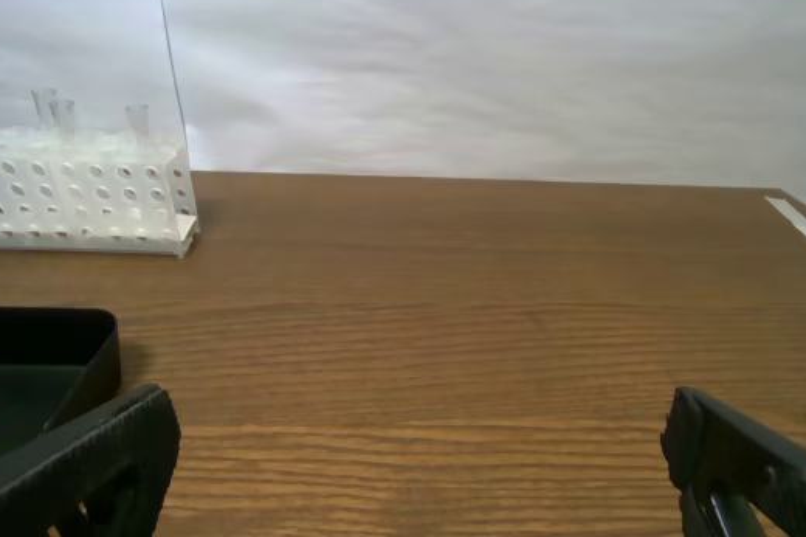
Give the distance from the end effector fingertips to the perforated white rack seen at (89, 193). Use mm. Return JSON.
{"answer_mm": 436}

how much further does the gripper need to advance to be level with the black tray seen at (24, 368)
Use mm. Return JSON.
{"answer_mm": 180}

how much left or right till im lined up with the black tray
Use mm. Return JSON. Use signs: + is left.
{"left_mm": 263}

